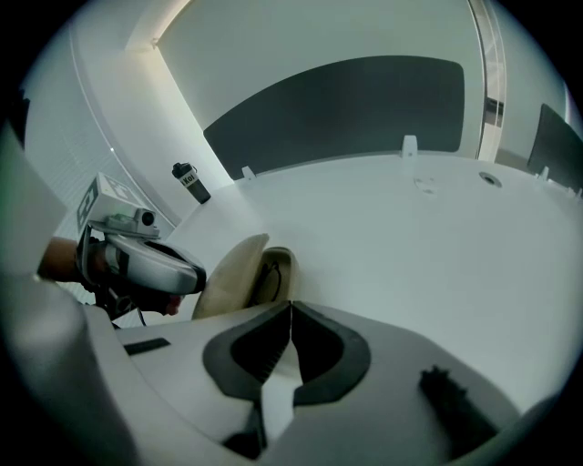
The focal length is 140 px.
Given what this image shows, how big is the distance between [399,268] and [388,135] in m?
0.342

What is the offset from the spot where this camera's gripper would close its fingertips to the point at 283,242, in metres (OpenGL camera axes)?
(-0.007, 0.038, -0.121)

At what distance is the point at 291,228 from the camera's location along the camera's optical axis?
0.797 ft

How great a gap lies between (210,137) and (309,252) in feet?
1.821

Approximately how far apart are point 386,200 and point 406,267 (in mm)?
127

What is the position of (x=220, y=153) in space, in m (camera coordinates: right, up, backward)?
(-0.280, 0.316, -0.461)

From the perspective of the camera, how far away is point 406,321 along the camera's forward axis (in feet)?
0.323

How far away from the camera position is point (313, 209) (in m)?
0.257

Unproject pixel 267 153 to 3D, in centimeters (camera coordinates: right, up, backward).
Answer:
(-8.3, 26.9, -41.9)

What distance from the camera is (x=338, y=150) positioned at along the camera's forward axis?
34.7 centimetres

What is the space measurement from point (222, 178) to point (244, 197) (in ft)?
1.497

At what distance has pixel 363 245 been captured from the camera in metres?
0.173

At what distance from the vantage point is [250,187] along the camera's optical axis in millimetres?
458

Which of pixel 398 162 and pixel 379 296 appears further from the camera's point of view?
pixel 398 162

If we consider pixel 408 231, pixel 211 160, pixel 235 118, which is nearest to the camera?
pixel 408 231

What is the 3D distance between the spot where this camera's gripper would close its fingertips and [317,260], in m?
0.089

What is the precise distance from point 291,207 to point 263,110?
30.2 centimetres

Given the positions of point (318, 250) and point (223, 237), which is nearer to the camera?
point (318, 250)

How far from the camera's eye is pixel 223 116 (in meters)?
0.339

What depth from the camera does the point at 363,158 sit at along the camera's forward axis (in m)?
0.330

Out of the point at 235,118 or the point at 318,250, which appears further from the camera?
the point at 235,118

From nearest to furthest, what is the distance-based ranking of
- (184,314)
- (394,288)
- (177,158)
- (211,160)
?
(394,288) → (184,314) → (177,158) → (211,160)

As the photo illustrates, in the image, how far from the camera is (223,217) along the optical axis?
37.9 centimetres

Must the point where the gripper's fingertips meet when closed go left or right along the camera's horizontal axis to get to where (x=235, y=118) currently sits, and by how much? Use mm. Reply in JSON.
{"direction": "left", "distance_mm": 172}

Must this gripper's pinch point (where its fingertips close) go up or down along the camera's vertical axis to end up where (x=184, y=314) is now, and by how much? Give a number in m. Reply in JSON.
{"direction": "down", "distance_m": 0.095}

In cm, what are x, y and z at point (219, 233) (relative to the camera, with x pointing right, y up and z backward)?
(-18.4, 0.0, -32.8)

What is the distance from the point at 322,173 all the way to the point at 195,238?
1.367 feet
